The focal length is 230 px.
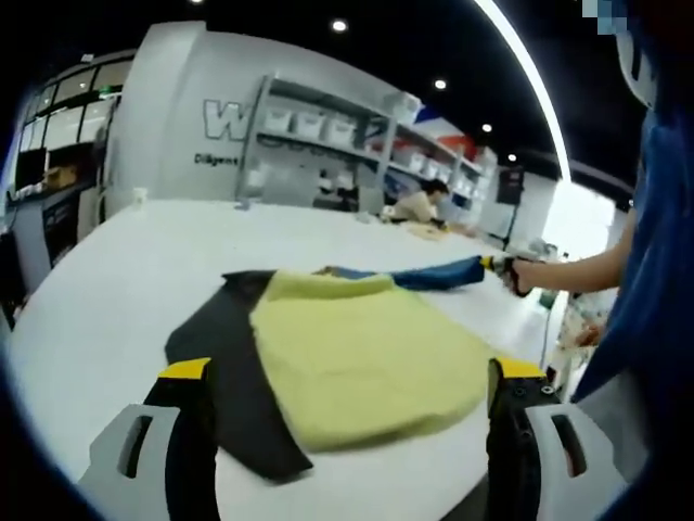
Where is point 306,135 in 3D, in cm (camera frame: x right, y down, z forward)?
(-45.8, -125.2, 204.9)

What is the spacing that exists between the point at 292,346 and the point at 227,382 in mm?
97

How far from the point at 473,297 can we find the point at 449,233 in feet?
3.893

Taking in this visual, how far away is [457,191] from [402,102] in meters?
1.982

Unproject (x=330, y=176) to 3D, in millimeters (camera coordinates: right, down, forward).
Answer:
(-291, -1115, 2940)

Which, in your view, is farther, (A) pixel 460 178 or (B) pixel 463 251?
(A) pixel 460 178

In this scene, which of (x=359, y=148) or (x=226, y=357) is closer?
(x=226, y=357)

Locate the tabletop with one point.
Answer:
[108,281]

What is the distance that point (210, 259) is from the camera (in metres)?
0.419

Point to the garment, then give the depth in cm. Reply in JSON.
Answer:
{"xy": [362, 354], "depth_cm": 28.7}

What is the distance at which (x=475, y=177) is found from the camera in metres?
4.578

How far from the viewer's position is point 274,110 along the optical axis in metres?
1.766

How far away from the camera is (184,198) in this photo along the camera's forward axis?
2.073m

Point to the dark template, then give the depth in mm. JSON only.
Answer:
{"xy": [228, 365], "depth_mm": 210}

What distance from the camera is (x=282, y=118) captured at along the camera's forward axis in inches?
72.68

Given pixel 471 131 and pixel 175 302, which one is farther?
pixel 471 131

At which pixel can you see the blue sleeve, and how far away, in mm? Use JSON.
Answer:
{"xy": [438, 275], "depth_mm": 546}

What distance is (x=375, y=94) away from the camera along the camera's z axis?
9.086 feet

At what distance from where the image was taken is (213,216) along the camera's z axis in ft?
2.300

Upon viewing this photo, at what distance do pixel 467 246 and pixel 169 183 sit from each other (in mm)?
2938

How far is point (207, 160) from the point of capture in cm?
205.4
